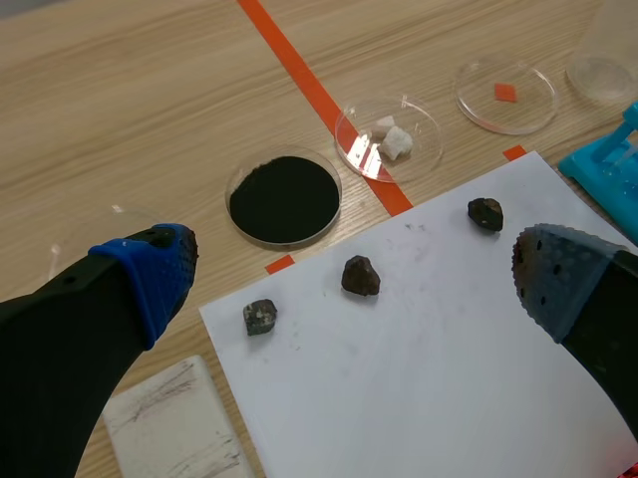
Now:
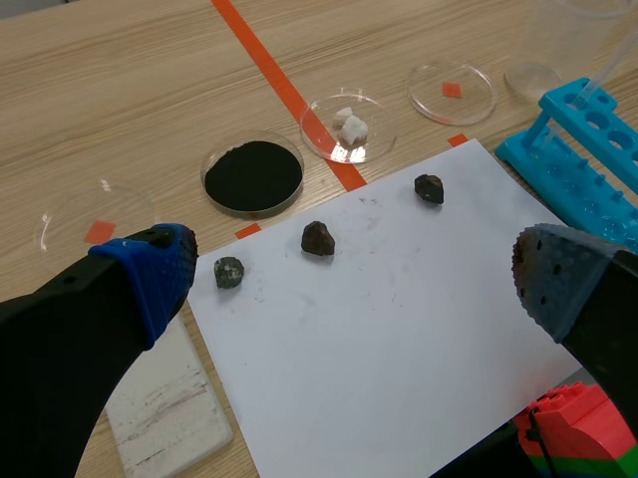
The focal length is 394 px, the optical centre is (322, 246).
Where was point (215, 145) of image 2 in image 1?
[240, 162]
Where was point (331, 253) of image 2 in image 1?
[376, 292]
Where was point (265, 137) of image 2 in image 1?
[296, 152]
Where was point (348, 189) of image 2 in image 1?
[392, 213]
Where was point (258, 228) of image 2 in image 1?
[291, 261]
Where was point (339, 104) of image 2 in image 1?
[378, 110]
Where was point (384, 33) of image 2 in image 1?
[425, 26]
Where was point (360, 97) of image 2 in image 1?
[401, 102]
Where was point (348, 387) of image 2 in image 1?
[399, 456]
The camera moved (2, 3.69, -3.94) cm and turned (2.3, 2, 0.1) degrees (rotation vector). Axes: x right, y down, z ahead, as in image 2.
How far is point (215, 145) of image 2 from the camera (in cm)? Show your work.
Match in image 1: (240, 162)
Lens distortion: small
With the camera's turn undone = (240, 162) rotated by (-2.3, -2, -0.1) degrees = (226, 178)
Disparity in y = 178 - 145 = 33 px
Pixels from centre = 178 - 246 = -68 px
Depth = (focal length * move down - pixels from centre * move ahead) / disparity = (394 * 3.69 - (-68) * (-3.94)) / 33 = (1453.86 - 267.92) / 33 = 1185.94 / 33 = 35.9 cm
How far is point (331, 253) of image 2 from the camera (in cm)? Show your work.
Match in image 1: (376, 292)
Lens distortion: small
With the camera's turn undone = (376, 292) rotated by (-2.3, -2, -0.1) degrees = (362, 308)
Disparity in y = 308 - 253 = 55 px
Pixels from centre = 308 - 246 = 62 px
Depth = (focal length * move down - pixels from centre * move ahead) / disparity = (394 * 3.69 - 62 * (-3.94)) / 55 = (1453.86 - (-244.28)) / 55 = 1698.14 / 55 = 30.9 cm
